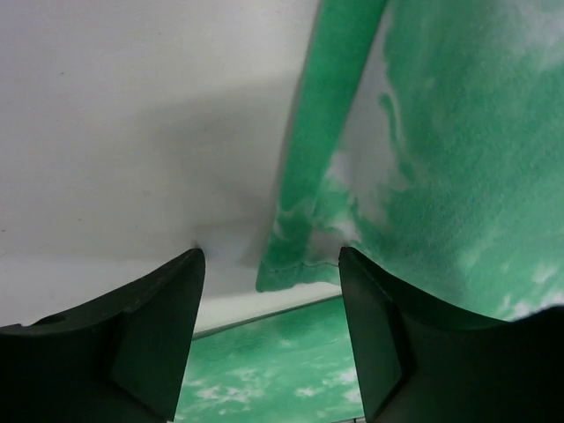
- Can you see whether the point at <227, 221> or the point at <270, 389> is farther from the camera? Reply in plain English.
- My answer is the point at <270, 389>.
- What distance separates the point at <36, 59> from the camera? Reply in plain English.
- I'd estimate 9.2 centimetres.
- Need the closer of the point at <160, 202> and the point at <325, 295> to the camera. Reply in plain English.
- the point at <160, 202>
- How far is the point at <150, 325> from me, looking through this camera? Reply in plain English.
- The point at <150, 325> sits about 9.1 centimetres away.
- Work out how far the point at <193, 125> is from the camera's viewpoint. Reply in plain English.
- Estimated at 10.9 centimetres.
- need distance the point at <150, 325> to the point at <270, 389>
Reply in plain English.
- approx 18.5 centimetres
